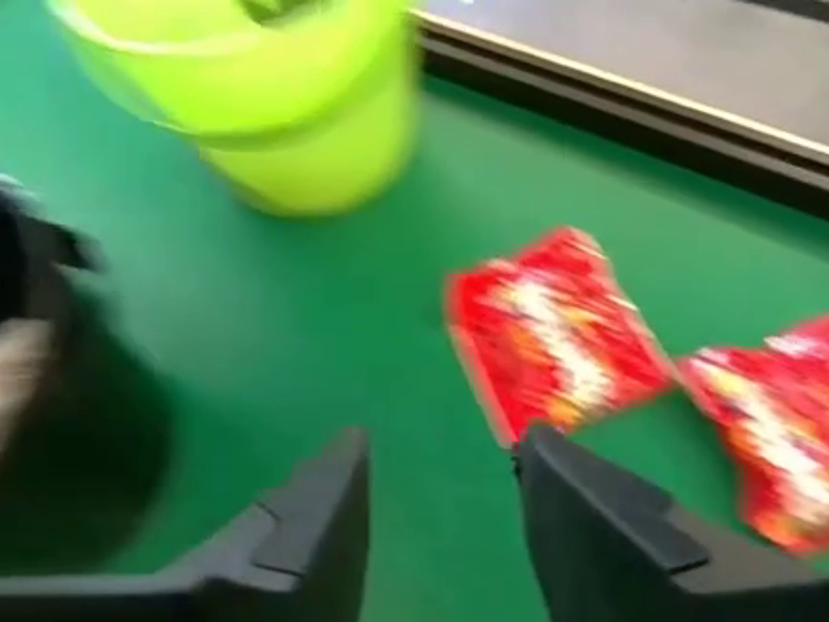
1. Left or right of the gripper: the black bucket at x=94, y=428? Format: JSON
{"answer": "left"}
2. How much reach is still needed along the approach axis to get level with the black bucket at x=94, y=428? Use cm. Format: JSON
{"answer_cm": 8.2}
